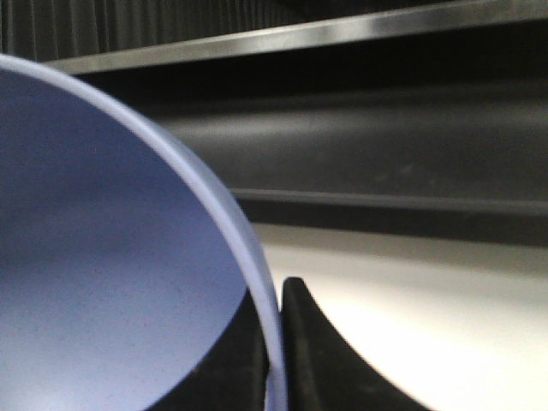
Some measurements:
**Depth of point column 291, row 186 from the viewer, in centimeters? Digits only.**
33.3

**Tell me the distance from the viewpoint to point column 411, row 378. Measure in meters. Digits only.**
0.336

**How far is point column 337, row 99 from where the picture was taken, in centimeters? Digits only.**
33.4

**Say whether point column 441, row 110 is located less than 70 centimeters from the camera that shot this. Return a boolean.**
true

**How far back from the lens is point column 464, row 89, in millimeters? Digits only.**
296

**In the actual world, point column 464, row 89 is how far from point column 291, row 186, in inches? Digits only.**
5.6

